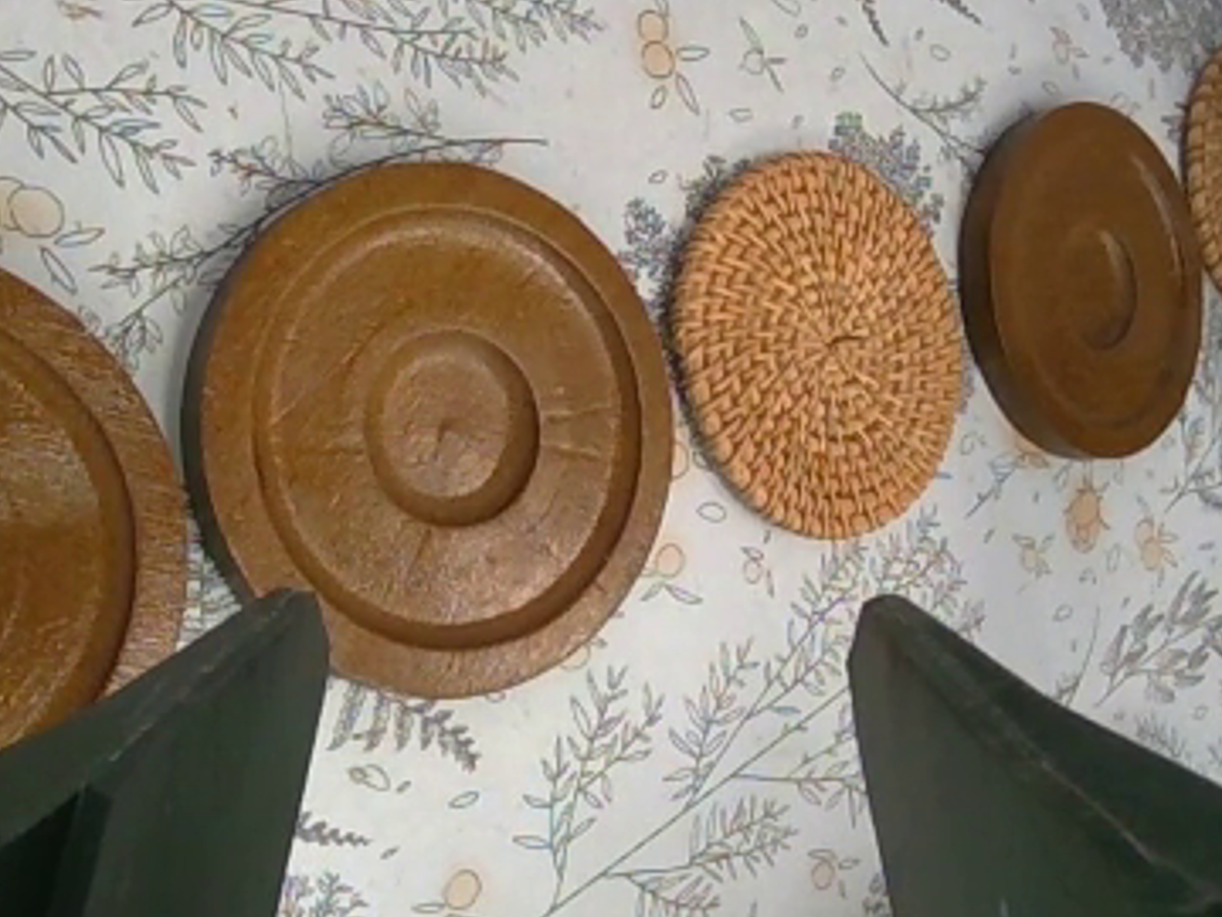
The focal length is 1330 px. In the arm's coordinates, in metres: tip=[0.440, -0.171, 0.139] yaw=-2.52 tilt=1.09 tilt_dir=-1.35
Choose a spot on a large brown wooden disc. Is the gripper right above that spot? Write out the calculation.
Large brown wooden disc: pixel (429, 433)
Going straight down, the gripper lands at: (197, 596)
Offset right in the image ~ 0.044 m
Offset up in the image ~ 0.032 m
Image right, in the arm's axes = (cos(yaw), sin(yaw)) = (cos(-2.52), sin(-2.52)) = (-0.813, -0.582)
Image up, in the arm's axes = (-sin(yaw), cos(yaw)) = (0.582, -0.813)
Move = offset right * image right + offset up * image up = 0.044 * (-0.813, -0.582) + 0.032 * (0.582, -0.813) = (-0.017, -0.052) m
Target = tip + move = (0.440, -0.171) + (-0.017, -0.052) = (0.423, -0.223) m
Distance to move = sqrt((-0.017)**2 + (-0.052)**2) = 0.055 m
Lined up (within 0.02 m)? 0.055 >= 0.02, so no
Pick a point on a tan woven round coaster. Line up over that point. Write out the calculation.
Tan woven round coaster: pixel (816, 300)
Going straight down, the gripper lands at: (197, 596)
Offset right in the image ~ 0.154 m
Offset up in the image ~ 0.072 m
Image right, in the arm's axes = (cos(yaw), sin(yaw)) = (cos(-2.52), sin(-2.52)) = (-0.813, -0.582)
Image up, in the arm's axes = (-sin(yaw), cos(yaw)) = (0.582, -0.813)
Move = offset right * image right + offset up * image up = 0.154 * (-0.813, -0.582) + 0.072 * (0.582, -0.813) = (-0.083, -0.148) m
Target = tip + move = (0.440, -0.171) + (-0.083, -0.148) = (0.357, -0.319) m
Distance to move = sqrt((-0.083)**2 + (-0.148)**2) = 0.170 m
Lined up before moving (within 0.02 m)? 0.170 >= 0.02, so no
